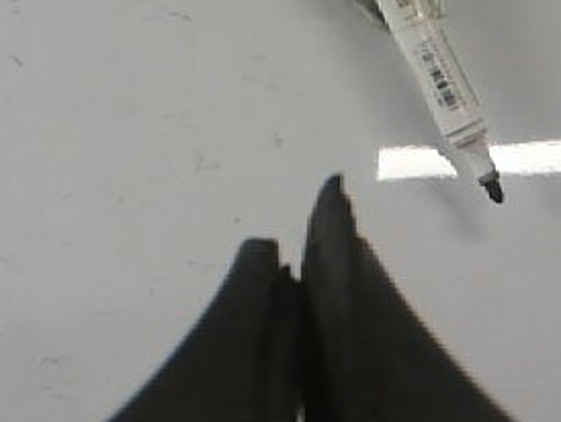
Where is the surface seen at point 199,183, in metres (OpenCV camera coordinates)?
(-0.027, -0.009, 0.340)

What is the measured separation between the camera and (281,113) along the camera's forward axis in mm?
339

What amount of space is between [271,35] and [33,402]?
5.63 inches

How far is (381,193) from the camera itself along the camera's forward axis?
13.29 inches

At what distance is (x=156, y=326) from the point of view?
1.114 ft

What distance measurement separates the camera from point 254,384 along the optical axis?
0.09 metres

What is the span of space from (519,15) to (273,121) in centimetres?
9.2

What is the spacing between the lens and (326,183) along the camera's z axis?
0.34 metres

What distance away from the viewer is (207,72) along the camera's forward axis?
13.39 inches

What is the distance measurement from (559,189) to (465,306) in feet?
0.16

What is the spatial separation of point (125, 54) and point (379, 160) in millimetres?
94

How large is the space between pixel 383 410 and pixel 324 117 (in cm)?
25.9

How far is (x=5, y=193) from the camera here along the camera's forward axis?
13.46 inches

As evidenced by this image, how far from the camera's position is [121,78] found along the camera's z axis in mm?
341

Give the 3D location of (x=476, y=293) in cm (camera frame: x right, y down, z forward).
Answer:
(6.4, 2.7, 33.6)

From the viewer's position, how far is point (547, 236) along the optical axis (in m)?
0.34

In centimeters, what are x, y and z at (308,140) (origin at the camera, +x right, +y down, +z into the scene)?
(0.9, -2.4, 33.9)

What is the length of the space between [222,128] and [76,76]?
0.173 ft
